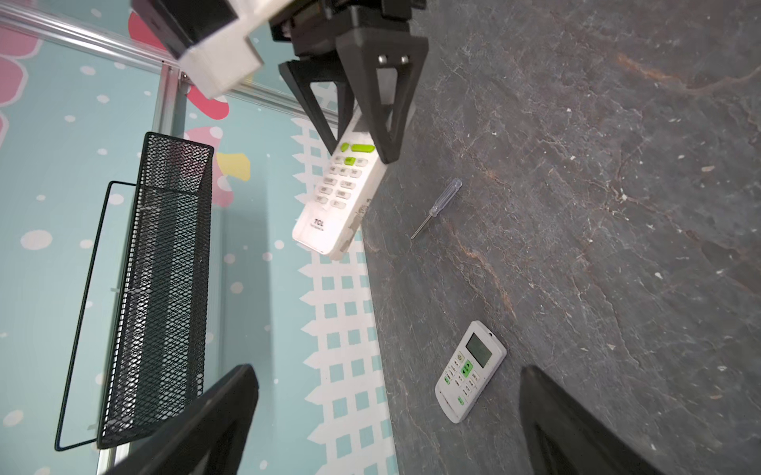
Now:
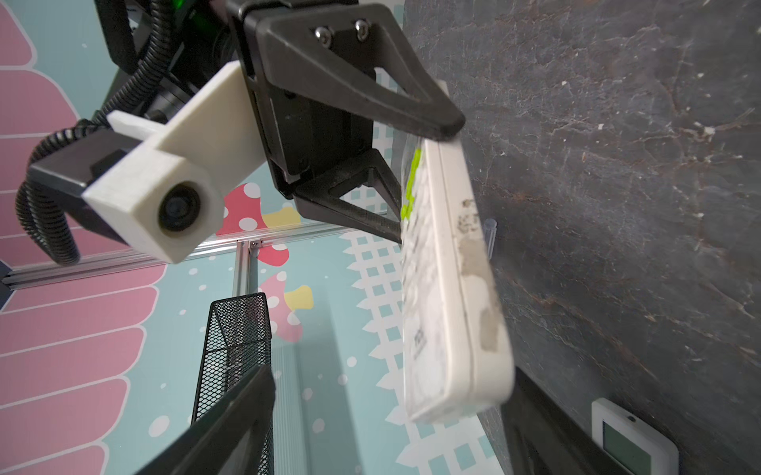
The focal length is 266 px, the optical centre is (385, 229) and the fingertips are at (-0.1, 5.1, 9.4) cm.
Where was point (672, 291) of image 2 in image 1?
[551, 274]
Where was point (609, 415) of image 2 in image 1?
[479, 330]
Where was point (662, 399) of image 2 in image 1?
[512, 328]
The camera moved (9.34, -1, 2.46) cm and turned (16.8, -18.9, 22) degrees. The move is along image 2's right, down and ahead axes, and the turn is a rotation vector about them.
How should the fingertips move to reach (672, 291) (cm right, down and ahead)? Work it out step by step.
Same point in image 1: (551, 274)
Lens distortion: small
With the camera's turn undone = (551, 274) rotated by (-16.8, 18.9, -22) degrees = (758, 271)
Disparity in x = 758 - 672 = 86 px
Pixels from centre = 758 - 385 = 373 px
Depth = (focal length * move right - pixels from centre * move ahead) / disparity = (266 * 9.34 - 373 * 2.46) / 86 = (2484.44 - 917.58) / 86 = 1566.86 / 86 = 18.2 cm
Right of the camera: about 19.6 cm
Down from the camera: about 3.9 cm
From the fingertips = (right, down, depth) - fingertips = (19.6, 3.9, 18.2) - (-0.1, 5.1, 9.4) = (19.7, -1.2, 8.8) cm
Between the fingers? no
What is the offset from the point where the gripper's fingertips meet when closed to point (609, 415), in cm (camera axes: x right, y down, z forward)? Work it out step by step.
Same point in image 1: (479, 330)
Lens distortion: small, but non-square pixels can throw off triangulation
Depth: about 22.9 cm
Right of the camera: about 19.3 cm
Down from the camera: about 15.0 cm
From the fingertips = (right, down, depth) - fingertips = (19.3, 15.0, 22.9) - (-0.1, 5.1, 9.4) = (19.4, 9.9, 13.5) cm
Between the fingers? no
